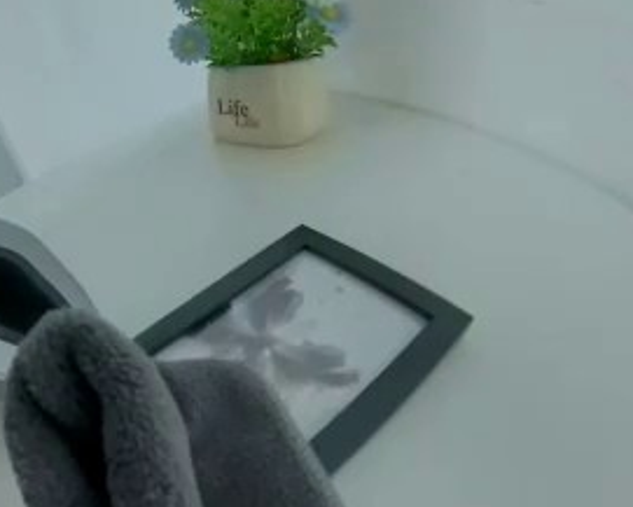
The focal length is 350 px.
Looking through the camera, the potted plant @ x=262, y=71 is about 33.6 centimetres away.
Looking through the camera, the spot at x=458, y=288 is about 22.3 centimetres away.
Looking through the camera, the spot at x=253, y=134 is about 36.7 centimetres away.
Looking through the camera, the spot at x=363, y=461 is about 13.6 centimetres away.
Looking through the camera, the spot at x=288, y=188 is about 30.5 centimetres away.
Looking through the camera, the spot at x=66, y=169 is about 38.2 centimetres away.
